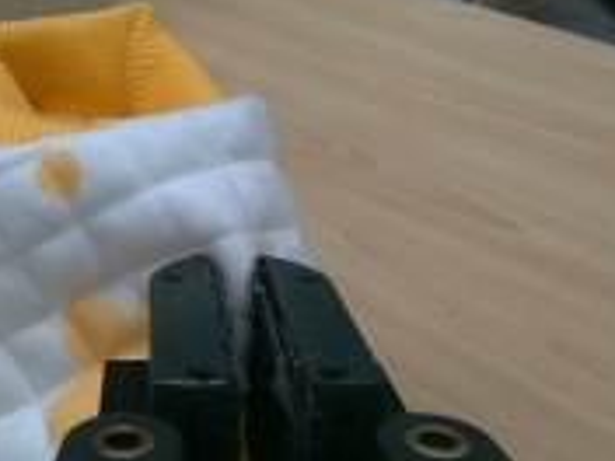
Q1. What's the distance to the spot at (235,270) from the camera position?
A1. 0.095 m

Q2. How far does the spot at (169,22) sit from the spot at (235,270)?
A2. 0.407 m

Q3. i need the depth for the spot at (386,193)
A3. 0.358 m

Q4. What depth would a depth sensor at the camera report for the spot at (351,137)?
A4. 0.389 m

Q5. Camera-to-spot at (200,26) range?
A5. 0.470 m

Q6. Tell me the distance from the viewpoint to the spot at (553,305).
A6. 0.313 m

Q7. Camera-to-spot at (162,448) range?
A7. 0.063 m

